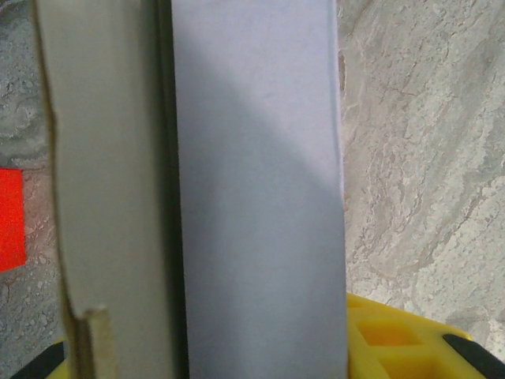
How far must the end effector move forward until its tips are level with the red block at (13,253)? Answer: Along where the gripper points, the separation between its tips and the red block at (13,253) is 79 mm.
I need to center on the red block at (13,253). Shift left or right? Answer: To reach the red block at (13,253), the hand has to go left.
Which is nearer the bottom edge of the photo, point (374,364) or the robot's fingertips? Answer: Point (374,364) is closer to the bottom edge than the robot's fingertips.
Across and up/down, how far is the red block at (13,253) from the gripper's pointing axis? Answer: The sideways and vertical offset from the gripper's axis to the red block at (13,253) is 148 mm left and 41 mm down.
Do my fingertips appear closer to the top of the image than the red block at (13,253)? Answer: No.
